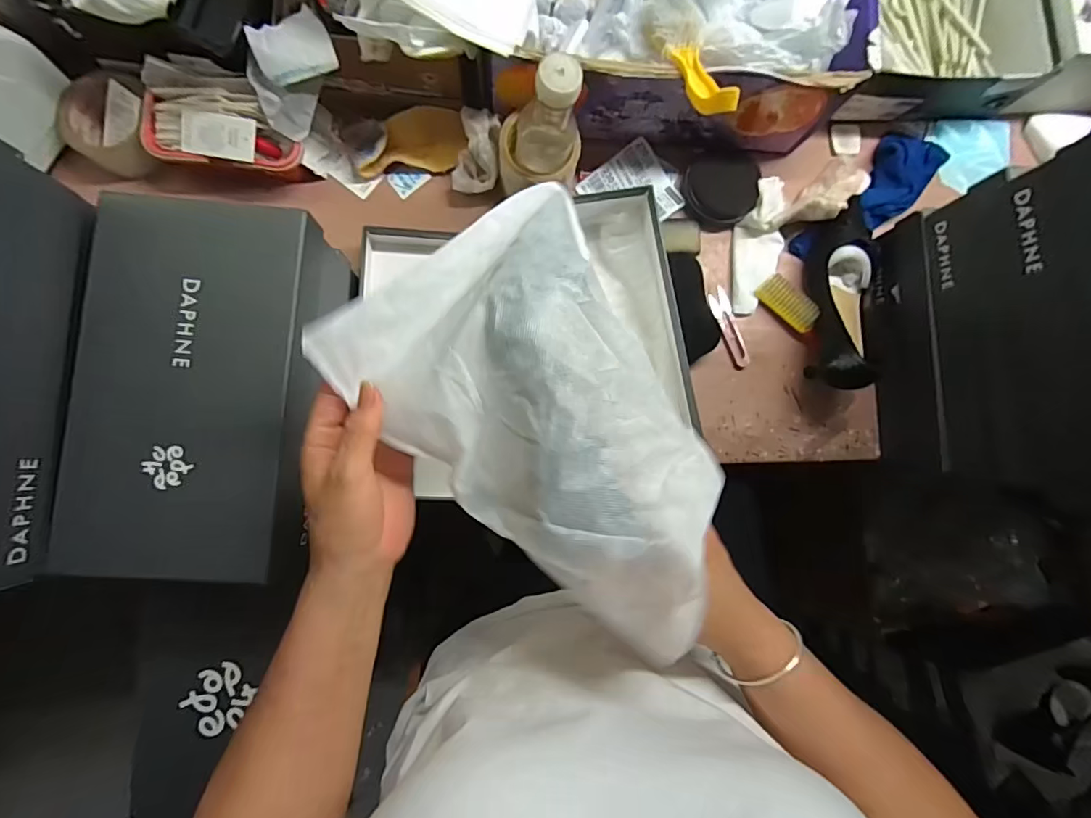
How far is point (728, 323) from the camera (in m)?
0.629
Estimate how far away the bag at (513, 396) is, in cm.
30.8
